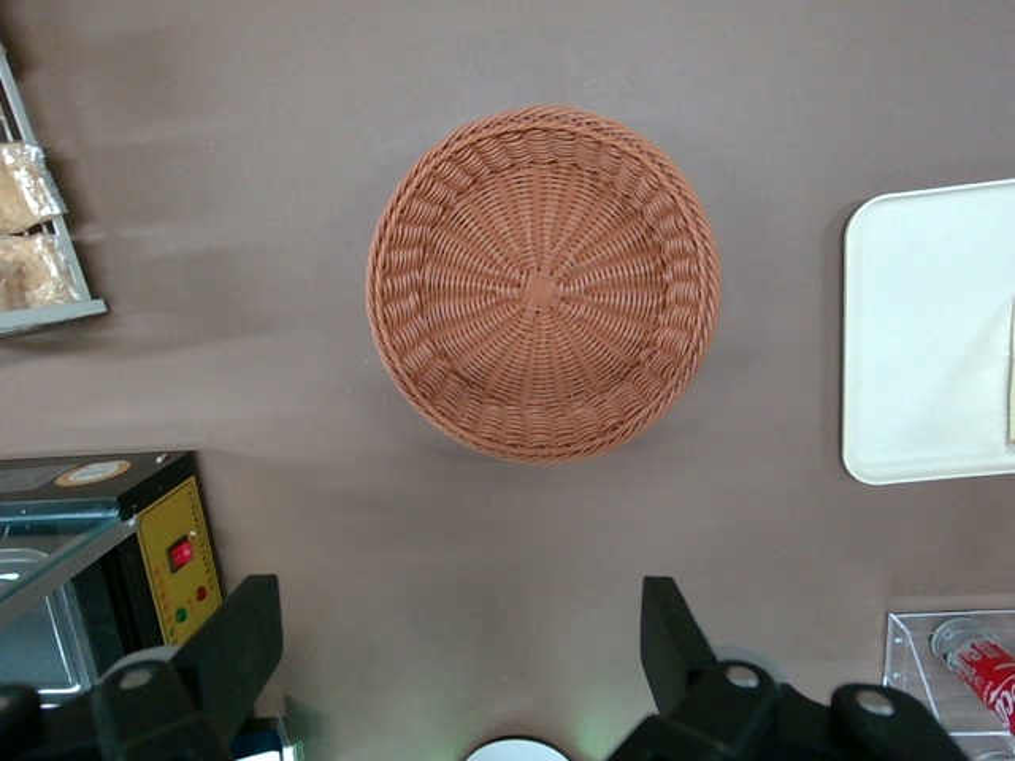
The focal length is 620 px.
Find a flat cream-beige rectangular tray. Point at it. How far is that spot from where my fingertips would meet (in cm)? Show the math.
Where the fingertips would meet: pixel (466, 585), depth ≈ 16.3 cm
Flat cream-beige rectangular tray: pixel (928, 343), depth ≈ 55.3 cm
Ahead = object depth − fingertip depth = 55.3 − 16.3 = 39.0 cm
Right of the fingertips ≈ 39.0 cm
Down from the fingertips ≈ -9.4 cm
Total distance = √(ahead² + right² + down²) = √(39.0² + 39.0² + (-9.4)²) = 55.9 cm
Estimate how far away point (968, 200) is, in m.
0.52
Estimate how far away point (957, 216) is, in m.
0.53
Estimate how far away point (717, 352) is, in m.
0.57
